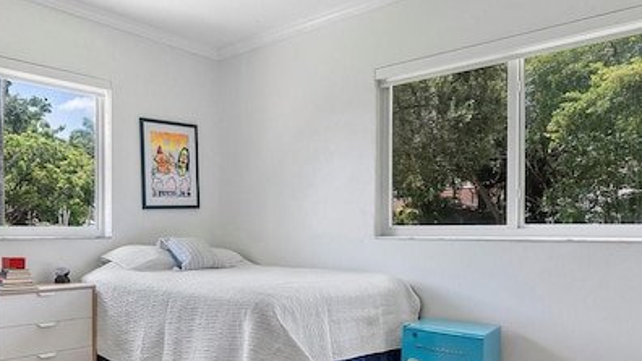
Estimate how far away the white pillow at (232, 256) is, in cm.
414.1
